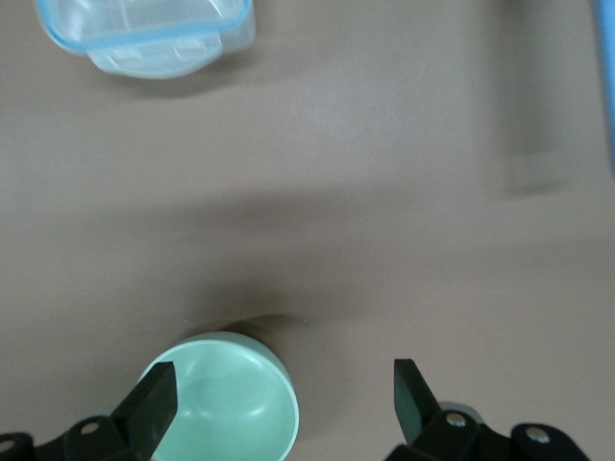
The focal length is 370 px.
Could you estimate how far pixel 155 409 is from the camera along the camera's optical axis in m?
0.129

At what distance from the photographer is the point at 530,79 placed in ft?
0.943

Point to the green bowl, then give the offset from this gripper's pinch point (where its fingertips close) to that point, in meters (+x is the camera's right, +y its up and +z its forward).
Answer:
[226,403], offset (-0.066, -0.098, 0.176)

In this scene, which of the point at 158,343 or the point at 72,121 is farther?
the point at 158,343

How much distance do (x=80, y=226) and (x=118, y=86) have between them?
0.121m

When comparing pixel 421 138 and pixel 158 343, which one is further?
pixel 158 343

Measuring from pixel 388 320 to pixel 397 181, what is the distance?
0.408 ft

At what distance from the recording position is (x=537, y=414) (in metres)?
0.347

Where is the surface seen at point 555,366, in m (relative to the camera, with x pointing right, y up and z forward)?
(0.225, -0.123, 0.337)

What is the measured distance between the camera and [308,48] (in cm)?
28.5

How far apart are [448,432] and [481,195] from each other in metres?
0.249

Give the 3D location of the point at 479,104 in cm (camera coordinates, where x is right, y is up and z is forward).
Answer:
(13.4, 10.1, 29.2)

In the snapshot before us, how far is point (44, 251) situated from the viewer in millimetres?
319

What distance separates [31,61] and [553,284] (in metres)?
0.465

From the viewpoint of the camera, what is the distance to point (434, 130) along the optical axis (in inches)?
11.69

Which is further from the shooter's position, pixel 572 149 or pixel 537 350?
pixel 537 350

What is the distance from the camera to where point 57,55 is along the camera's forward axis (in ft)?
0.934

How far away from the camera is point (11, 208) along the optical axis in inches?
12.28
